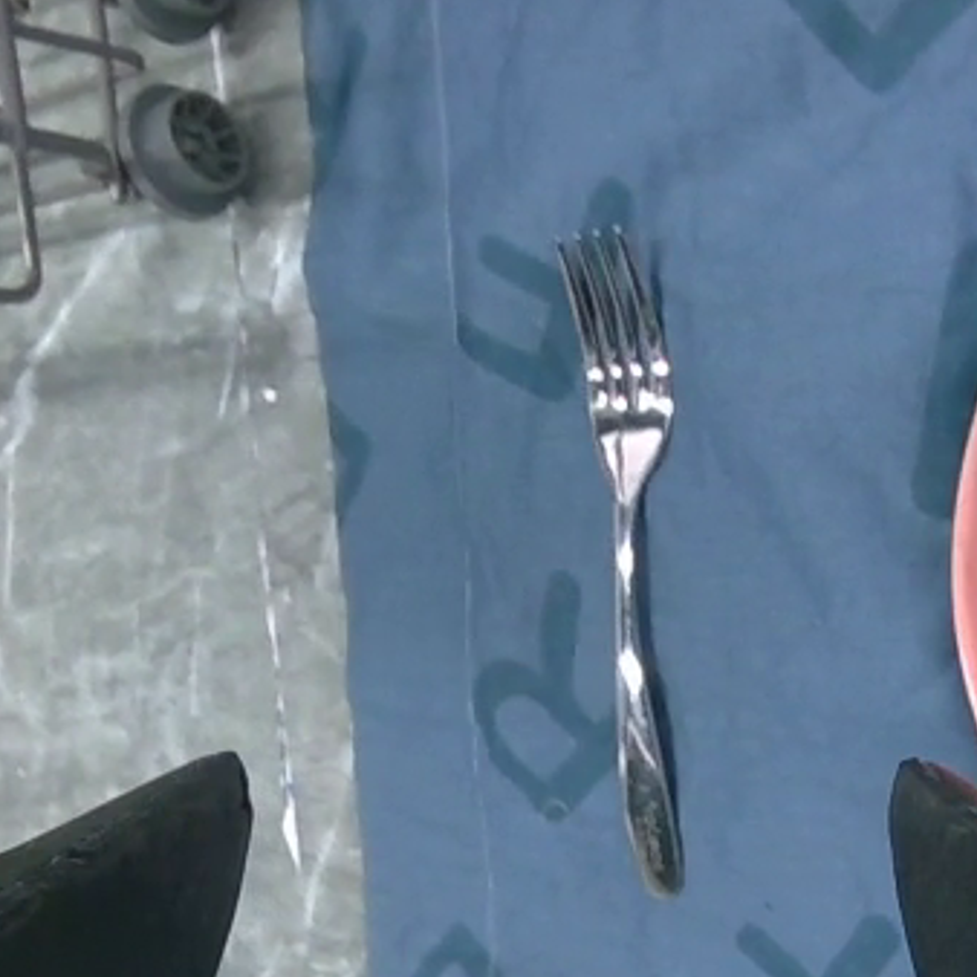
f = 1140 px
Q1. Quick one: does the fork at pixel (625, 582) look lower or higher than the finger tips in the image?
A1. higher

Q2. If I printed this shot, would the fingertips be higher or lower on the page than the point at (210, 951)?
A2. higher

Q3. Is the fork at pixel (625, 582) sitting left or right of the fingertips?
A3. right

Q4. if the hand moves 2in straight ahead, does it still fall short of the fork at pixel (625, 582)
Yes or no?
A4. yes

